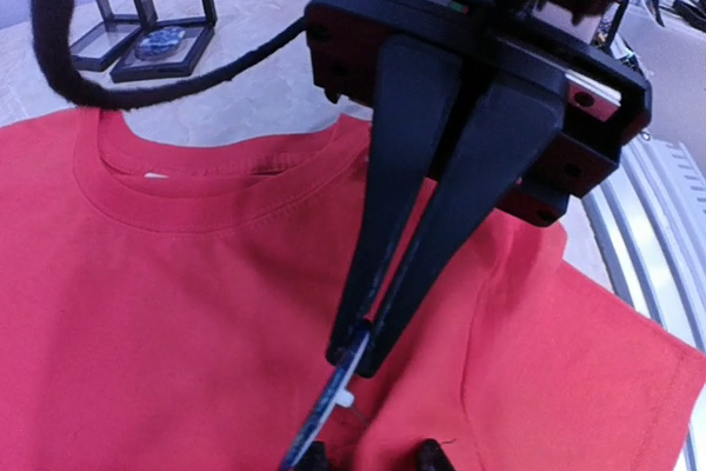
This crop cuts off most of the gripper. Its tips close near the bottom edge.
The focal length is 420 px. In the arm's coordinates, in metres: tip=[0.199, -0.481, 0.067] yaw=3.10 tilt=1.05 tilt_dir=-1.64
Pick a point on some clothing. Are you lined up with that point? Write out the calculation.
Clothing: pixel (165, 319)
Spot straight below the gripper: (365, 469)
Error right in the picture ≈ -0.084 m
Error up in the picture ≈ 0.056 m
Picture right, in the arm's axes = (cos(yaw), sin(yaw)) = (cos(3.10), sin(3.10)) = (-0.999, 0.042)
Picture up, in the arm's axes = (-sin(yaw), cos(yaw)) = (-0.042, -0.999)
Move = error right · picture right + error up · picture up = -0.084 · (-0.999, 0.042) + 0.056 · (-0.042, -0.999) = (0.082, -0.059) m
Target = tip + move = (0.199, -0.481) + (0.082, -0.059) = (0.281, -0.540) m
Distance to move = √(0.082² + (-0.059)²) = 0.101 m
Lined up (within 0.02 m)? 0.101 ≥ 0.02, so no
